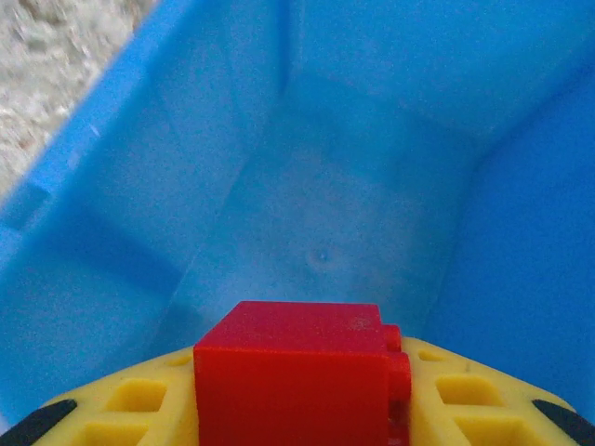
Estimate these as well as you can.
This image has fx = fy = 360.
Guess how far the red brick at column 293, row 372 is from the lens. The camera is 0.068 m from the red brick at column 293, row 372.
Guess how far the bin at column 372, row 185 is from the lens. The camera is 0.212 m from the bin at column 372, row 185.
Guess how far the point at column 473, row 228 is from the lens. The camera is 0.183 m from the point at column 473, row 228.
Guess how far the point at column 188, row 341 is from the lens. The camera is 0.181 m from the point at column 188, row 341.
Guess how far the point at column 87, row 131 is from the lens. The camera is 0.093 m from the point at column 87, row 131.
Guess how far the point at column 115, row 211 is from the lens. The camera is 0.112 m from the point at column 115, row 211.
